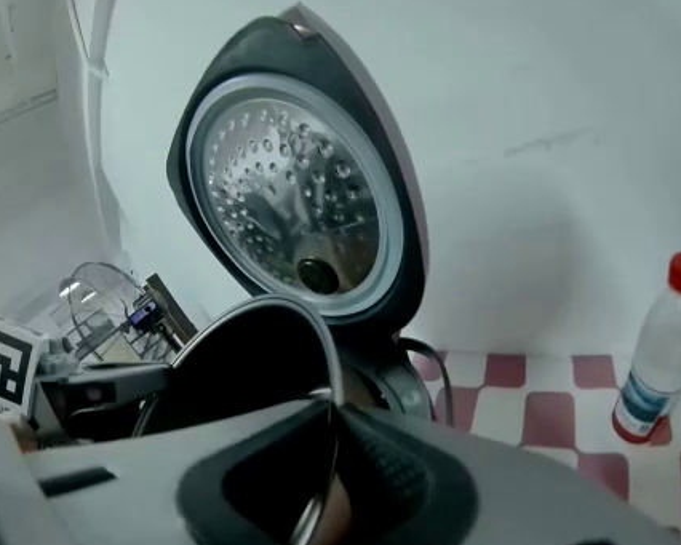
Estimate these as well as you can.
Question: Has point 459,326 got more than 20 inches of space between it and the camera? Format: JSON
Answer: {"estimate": false}

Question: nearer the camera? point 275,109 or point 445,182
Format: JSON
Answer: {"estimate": "point 275,109"}

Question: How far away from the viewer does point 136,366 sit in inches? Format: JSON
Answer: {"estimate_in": 7.0}

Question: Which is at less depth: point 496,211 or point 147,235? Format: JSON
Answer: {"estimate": "point 496,211"}

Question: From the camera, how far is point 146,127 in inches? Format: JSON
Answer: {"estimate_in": 24.2}

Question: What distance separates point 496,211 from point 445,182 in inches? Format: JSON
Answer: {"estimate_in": 2.9}

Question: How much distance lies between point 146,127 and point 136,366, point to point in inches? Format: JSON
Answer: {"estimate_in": 33.8}

